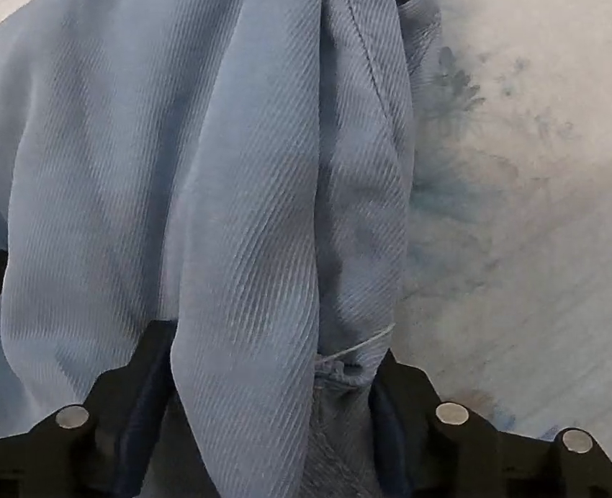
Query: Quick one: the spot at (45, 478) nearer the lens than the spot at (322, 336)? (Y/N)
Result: Y
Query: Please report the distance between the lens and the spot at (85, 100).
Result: 10.9 centimeters, roughly.
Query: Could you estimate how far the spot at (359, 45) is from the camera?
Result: Looks like 9.1 centimeters.
